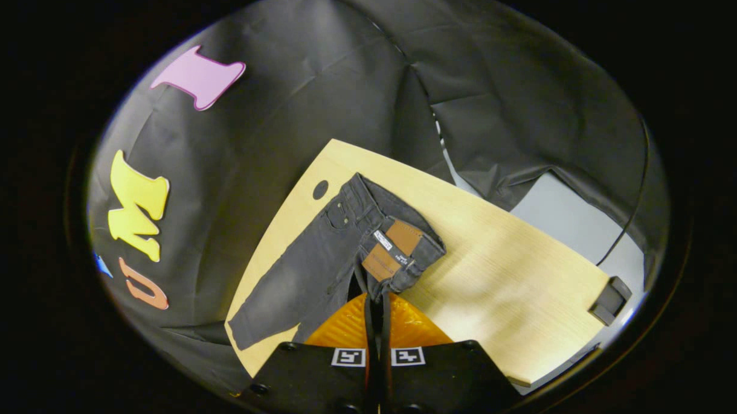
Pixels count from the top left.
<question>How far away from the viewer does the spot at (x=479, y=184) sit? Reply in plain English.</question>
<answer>About 34.0 inches from the camera.</answer>
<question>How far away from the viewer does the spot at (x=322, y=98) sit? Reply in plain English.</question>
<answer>About 16.0 inches from the camera.</answer>
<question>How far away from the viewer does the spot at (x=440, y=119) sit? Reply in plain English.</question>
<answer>About 26.4 inches from the camera.</answer>
